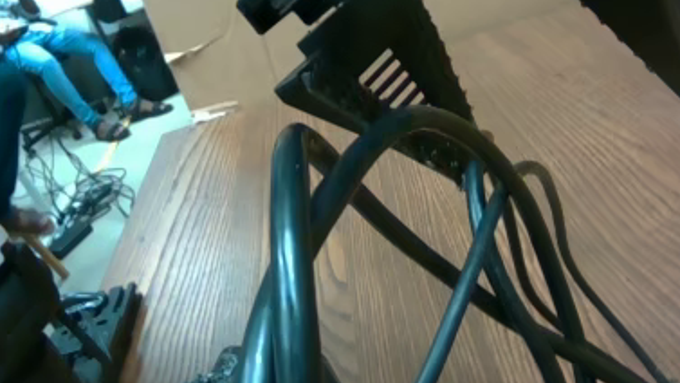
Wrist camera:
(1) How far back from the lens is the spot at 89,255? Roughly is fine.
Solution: roughly 2298 mm
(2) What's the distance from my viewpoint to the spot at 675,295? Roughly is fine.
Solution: roughly 408 mm
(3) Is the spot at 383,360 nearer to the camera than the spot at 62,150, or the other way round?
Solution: the spot at 383,360
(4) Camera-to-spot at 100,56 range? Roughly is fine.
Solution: roughly 3300 mm
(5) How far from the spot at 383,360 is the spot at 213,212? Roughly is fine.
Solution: roughly 309 mm
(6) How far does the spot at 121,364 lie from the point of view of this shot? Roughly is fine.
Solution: roughly 489 mm
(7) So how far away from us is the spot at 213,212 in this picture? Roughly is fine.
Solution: roughly 662 mm
